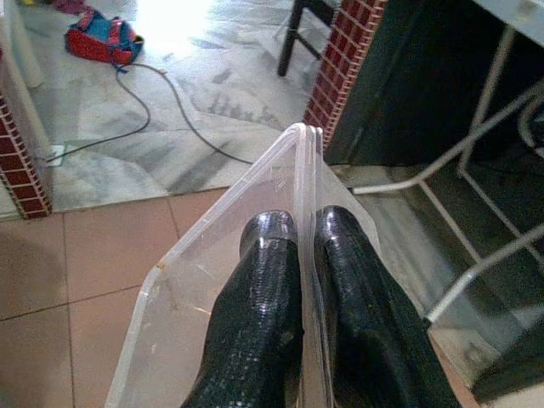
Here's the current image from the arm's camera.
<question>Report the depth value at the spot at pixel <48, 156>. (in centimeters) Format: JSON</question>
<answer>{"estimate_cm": 98.5}</answer>
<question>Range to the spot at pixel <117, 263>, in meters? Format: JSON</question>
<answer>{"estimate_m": 0.841}</answer>
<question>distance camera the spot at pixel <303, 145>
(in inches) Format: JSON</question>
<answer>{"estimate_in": 4.1}</answer>
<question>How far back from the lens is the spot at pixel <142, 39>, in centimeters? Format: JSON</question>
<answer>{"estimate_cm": 149.5}</answer>
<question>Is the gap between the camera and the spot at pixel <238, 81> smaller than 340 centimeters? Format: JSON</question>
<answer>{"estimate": true}</answer>
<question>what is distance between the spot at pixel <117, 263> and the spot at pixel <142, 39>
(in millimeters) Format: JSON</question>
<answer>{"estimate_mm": 1088}</answer>
